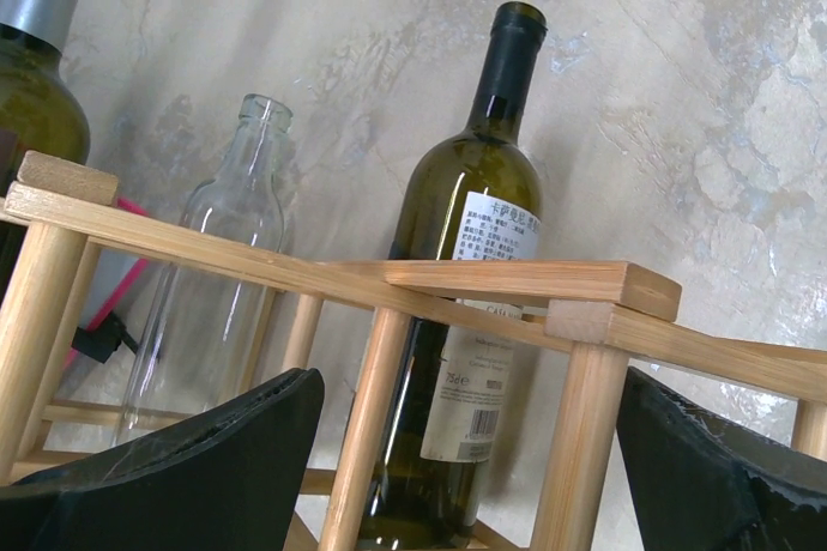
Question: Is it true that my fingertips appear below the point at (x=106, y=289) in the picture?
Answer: yes

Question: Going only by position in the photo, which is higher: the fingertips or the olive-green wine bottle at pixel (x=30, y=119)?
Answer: the olive-green wine bottle at pixel (x=30, y=119)

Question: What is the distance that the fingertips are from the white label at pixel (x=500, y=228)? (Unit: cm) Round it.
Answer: 11 cm

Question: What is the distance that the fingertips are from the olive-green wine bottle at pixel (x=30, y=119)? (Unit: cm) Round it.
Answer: 25 cm

